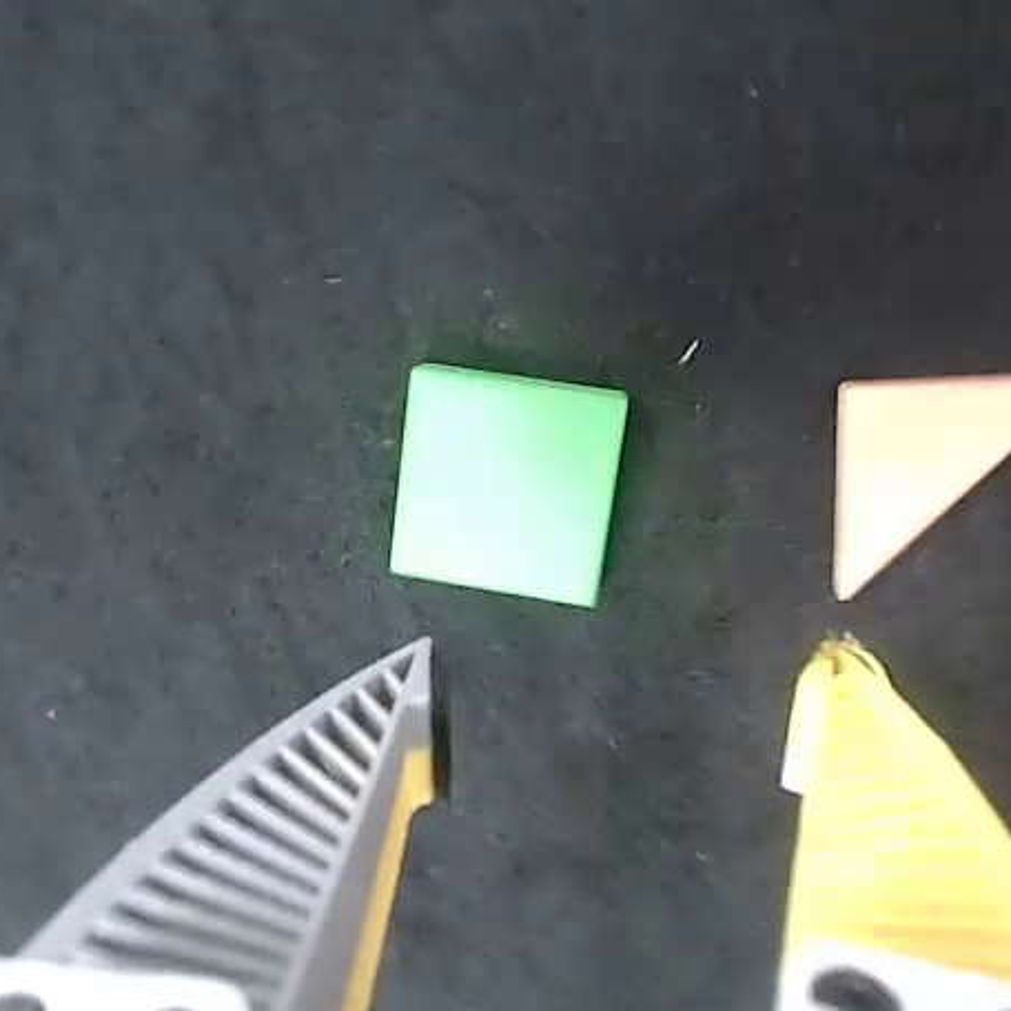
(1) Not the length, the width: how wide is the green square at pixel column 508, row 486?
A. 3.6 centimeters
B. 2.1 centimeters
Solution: A
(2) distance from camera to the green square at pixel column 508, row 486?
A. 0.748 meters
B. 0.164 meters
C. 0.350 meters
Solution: B
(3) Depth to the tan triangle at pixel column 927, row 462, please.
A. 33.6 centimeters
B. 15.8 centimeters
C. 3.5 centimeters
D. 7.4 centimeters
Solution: B
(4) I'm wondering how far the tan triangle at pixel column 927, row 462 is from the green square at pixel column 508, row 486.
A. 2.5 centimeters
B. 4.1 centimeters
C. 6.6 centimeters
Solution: C
